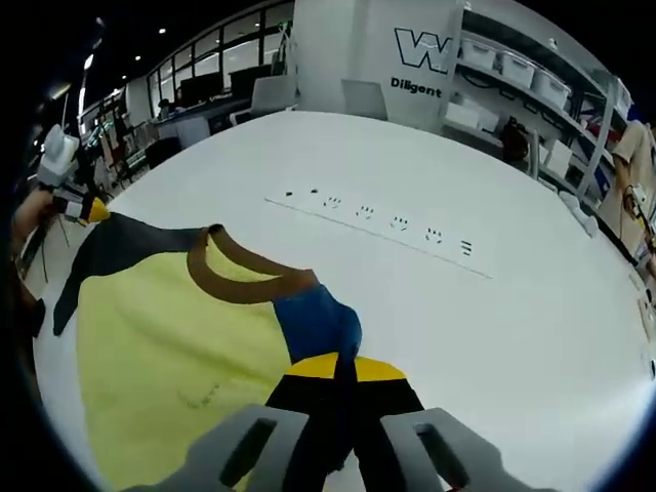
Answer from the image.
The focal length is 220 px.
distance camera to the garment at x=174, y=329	128 mm
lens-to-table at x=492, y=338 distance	146 mm
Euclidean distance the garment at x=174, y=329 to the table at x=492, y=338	268 mm
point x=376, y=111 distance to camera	1488 mm
